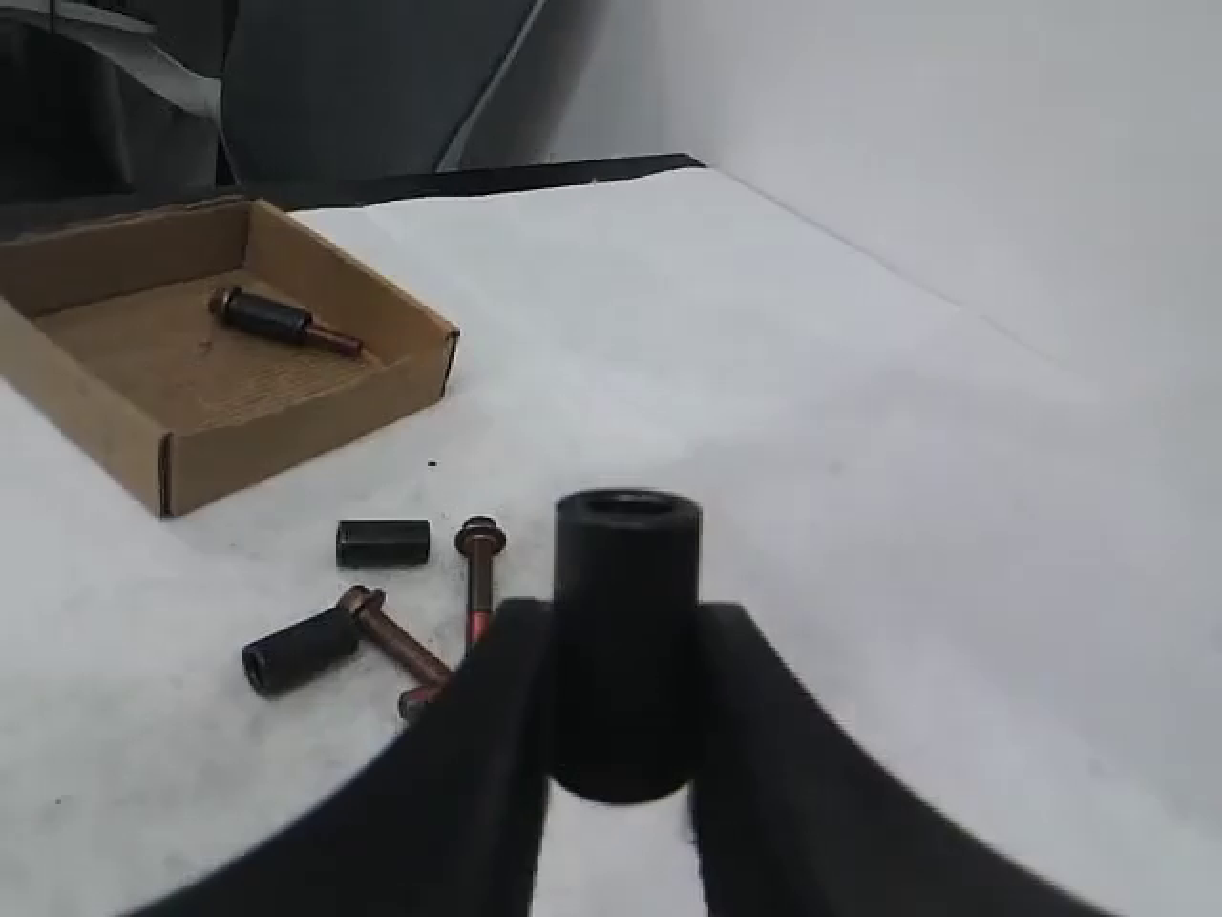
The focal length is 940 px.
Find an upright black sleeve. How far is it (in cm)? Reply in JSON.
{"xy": [625, 652], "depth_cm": 10.6}
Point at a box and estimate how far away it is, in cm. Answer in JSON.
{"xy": [115, 457], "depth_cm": 35.9}
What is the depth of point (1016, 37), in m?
0.65
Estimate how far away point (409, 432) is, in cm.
43.5
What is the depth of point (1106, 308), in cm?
65.8
